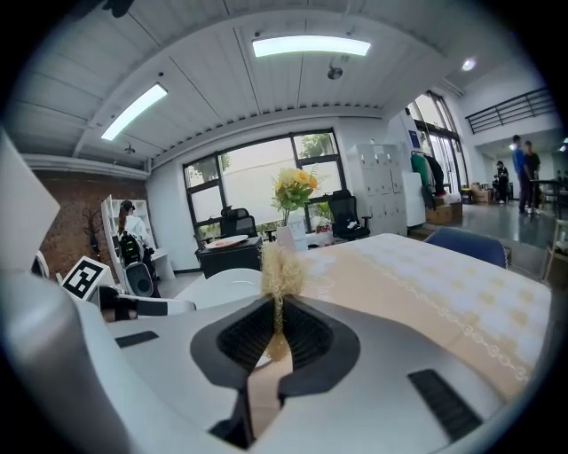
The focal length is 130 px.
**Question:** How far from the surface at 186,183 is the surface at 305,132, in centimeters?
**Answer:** Just about 292.5 centimeters.

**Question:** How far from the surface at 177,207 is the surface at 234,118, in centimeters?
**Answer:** Just about 219.4 centimeters.

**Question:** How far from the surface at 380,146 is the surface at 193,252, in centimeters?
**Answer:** Just about 418.7 centimeters.

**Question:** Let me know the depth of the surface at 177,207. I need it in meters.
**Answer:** Somewhere near 2.477 meters.

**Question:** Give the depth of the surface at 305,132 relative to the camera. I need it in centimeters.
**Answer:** 250.6 centimeters from the camera.

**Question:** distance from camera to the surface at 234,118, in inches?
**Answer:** Looks like 80.2 inches.

